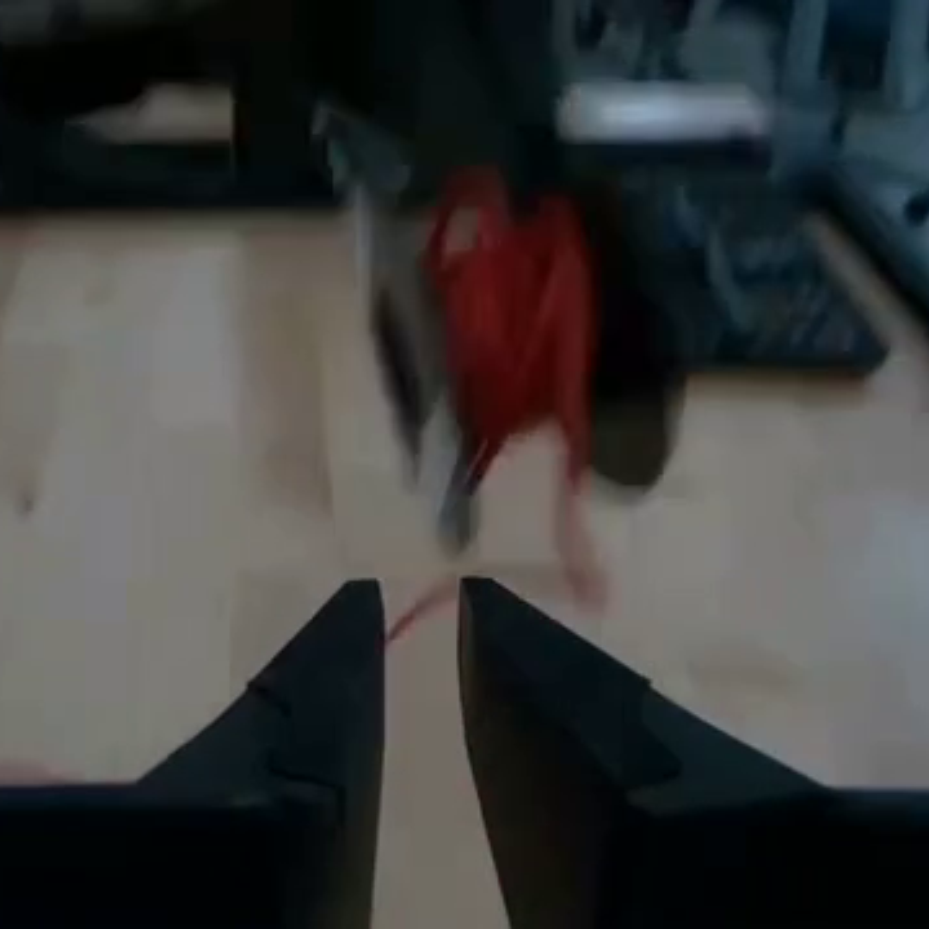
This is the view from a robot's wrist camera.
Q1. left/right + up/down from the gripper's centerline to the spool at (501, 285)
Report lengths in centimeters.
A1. 1.9 centimeters right, 3.2 centimeters up

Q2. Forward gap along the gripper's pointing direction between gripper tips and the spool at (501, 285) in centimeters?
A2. Roughly 6.5 centimeters

